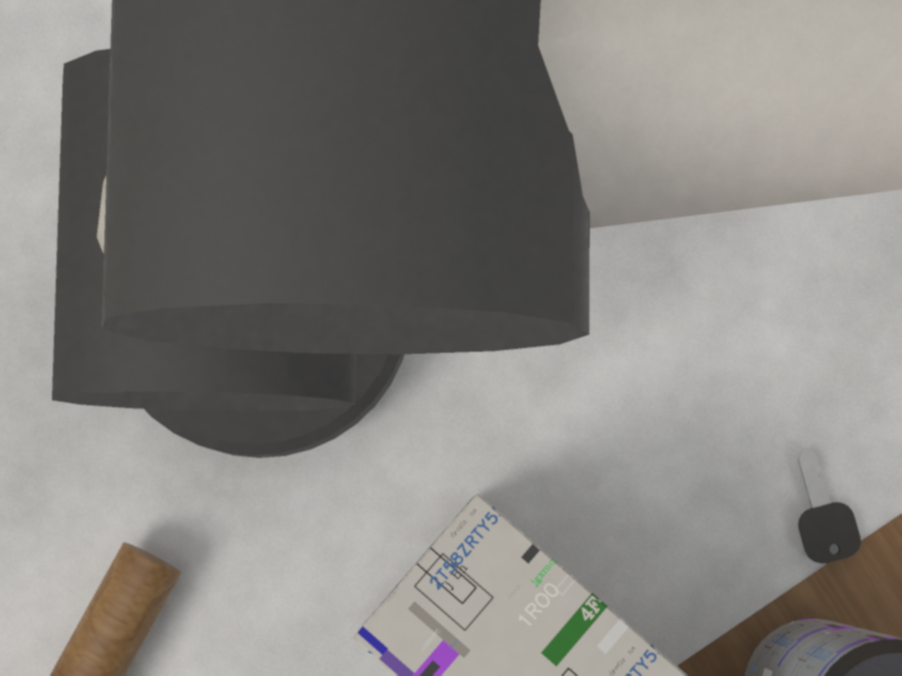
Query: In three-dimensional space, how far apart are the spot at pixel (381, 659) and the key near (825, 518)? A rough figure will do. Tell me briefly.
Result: Roughly 8 in in a straight line.
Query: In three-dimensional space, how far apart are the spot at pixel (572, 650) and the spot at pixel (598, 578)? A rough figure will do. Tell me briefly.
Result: Roughly 4 in in a straight line.
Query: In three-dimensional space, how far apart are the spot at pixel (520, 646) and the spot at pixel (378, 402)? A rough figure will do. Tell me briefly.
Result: Roughly 5 in in a straight line.
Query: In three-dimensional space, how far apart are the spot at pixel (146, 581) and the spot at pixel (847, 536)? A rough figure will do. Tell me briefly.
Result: Roughly 10 in in a straight line.
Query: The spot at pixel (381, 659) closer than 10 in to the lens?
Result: No.
